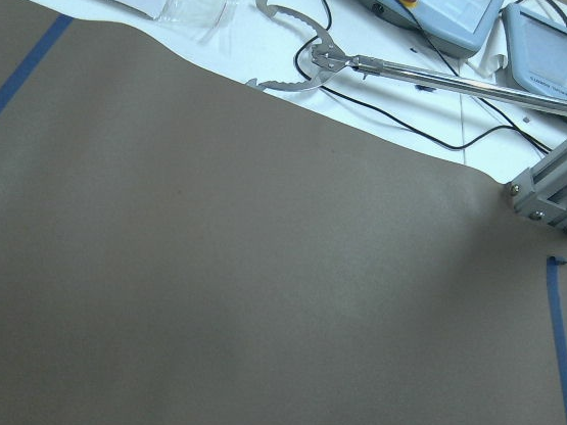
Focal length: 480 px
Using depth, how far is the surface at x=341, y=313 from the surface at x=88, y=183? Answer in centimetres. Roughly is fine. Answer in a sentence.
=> As the crow flies, the surface at x=341, y=313 to the surface at x=88, y=183 is 17 cm.
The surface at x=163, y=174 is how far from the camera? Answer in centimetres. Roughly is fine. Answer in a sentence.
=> From the lens, the surface at x=163, y=174 is about 30 cm away.
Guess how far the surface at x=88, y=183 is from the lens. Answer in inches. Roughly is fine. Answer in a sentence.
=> The surface at x=88, y=183 lies at roughly 11 in from the camera.
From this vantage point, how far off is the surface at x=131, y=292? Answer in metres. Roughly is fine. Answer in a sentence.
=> Measured from the camera, the surface at x=131, y=292 is 0.25 m away.
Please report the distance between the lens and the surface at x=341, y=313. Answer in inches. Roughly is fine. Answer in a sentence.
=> The surface at x=341, y=313 lies at roughly 11 in from the camera.
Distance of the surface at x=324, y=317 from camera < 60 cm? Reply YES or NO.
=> YES
